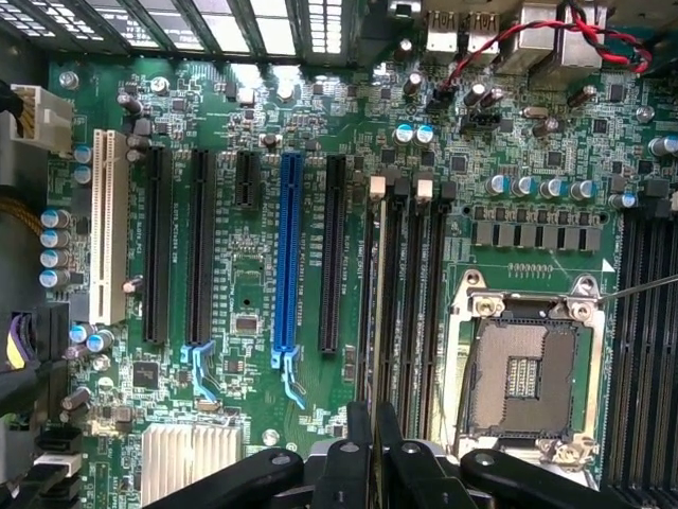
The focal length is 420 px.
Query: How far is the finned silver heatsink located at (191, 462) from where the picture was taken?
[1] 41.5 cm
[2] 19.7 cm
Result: 2
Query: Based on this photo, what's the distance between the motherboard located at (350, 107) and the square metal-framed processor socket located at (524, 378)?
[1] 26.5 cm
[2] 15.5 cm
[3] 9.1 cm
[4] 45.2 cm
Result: 2
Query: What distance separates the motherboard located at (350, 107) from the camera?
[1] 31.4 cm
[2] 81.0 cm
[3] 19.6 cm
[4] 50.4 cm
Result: 3
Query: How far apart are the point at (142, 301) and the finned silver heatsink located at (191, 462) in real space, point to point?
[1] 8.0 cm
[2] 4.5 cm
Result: 1
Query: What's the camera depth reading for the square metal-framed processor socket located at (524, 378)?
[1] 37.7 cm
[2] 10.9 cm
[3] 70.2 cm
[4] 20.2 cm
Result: 4
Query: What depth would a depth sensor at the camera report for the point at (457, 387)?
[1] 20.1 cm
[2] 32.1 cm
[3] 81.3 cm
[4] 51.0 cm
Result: 1
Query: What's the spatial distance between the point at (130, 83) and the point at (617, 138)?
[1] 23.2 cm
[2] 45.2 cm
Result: 1
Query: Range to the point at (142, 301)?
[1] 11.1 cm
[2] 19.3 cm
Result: 2
